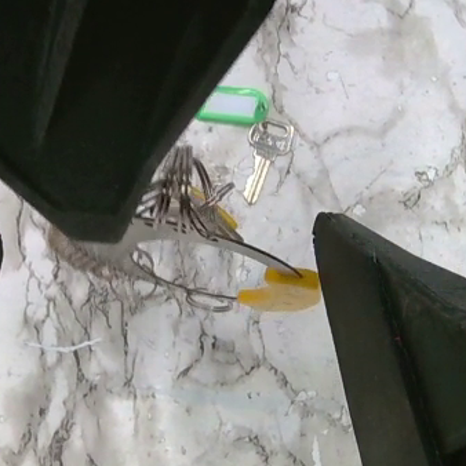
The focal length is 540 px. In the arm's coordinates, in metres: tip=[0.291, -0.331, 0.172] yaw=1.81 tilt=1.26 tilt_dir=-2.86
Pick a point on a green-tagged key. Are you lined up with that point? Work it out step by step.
Green-tagged key: at (243, 106)
Going straight down, the gripper lands at: (156, 226)
Error right in the image ≈ 0.027 m
Error up in the image ≈ 0.109 m
Image right, in the arm's axes = (cos(yaw), sin(yaw)) = (cos(1.81), sin(1.81)) = (-0.237, 0.972)
Image up, in the arm's axes = (-sin(yaw), cos(yaw)) = (-0.972, -0.237)
Move = error right × image right + error up × image up = 0.027 × (-0.237, 0.972) + 0.109 × (-0.972, -0.237) = (-0.112, 0.000) m
New position = tip + move = (0.291, -0.331) + (-0.112, 0.000) = (0.179, -0.331) m
Distance to move = √((-0.112)² + 0.000²) = 0.112 m
Lined up (within 0.02 m)? 0.112 ≥ 0.02, so no
